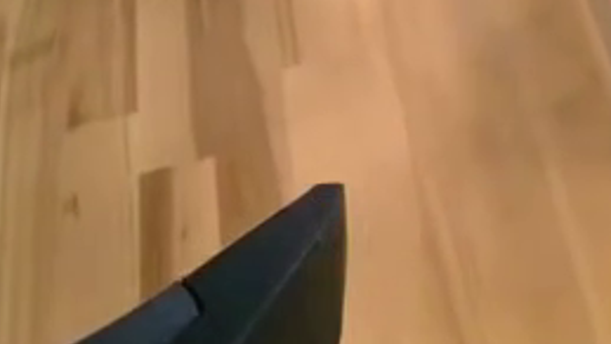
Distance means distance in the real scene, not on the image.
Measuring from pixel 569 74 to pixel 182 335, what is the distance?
39.0 cm

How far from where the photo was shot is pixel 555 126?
40.8cm

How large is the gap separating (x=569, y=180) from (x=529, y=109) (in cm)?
4.7

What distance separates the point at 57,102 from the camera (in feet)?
1.61

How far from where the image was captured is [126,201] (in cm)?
45.1

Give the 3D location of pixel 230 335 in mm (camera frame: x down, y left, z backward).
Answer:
(14, 6, -68)

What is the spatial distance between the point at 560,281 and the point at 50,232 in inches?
10.88

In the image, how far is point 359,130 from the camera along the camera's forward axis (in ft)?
1.43

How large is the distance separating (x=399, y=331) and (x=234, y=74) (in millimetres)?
184

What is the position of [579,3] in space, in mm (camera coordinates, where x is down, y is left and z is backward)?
(-101, -164, -435)

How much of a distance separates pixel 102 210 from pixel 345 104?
0.15m

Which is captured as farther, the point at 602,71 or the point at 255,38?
the point at 255,38

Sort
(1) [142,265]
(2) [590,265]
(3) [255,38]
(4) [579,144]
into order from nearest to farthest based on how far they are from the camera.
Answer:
(2) [590,265], (4) [579,144], (1) [142,265], (3) [255,38]

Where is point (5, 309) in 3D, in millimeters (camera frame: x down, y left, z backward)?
(70, 153, -440)

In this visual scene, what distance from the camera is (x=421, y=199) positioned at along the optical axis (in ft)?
1.34

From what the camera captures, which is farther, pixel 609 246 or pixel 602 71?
pixel 602 71

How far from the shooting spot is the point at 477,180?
406mm

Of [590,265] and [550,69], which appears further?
[550,69]

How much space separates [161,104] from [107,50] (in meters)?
0.06

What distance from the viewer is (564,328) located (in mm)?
365

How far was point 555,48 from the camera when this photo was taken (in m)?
0.43

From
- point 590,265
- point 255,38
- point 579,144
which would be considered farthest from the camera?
point 255,38

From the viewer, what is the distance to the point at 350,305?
0.40 metres
